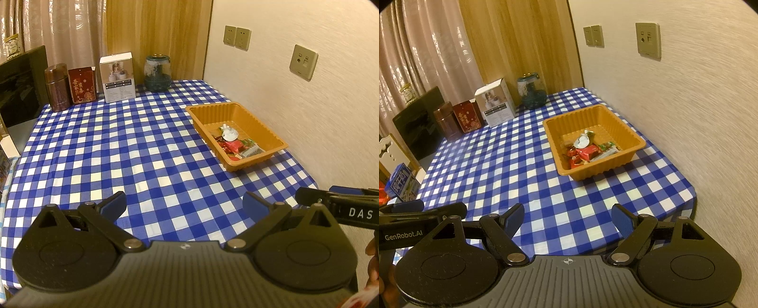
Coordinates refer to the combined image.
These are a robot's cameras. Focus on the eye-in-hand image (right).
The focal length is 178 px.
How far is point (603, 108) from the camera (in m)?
0.55
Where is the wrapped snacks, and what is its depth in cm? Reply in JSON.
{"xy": [587, 150], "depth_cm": 45.6}
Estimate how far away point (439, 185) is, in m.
0.53
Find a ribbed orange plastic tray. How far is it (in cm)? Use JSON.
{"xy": [616, 166], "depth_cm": 41.8}
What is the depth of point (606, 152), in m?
0.45
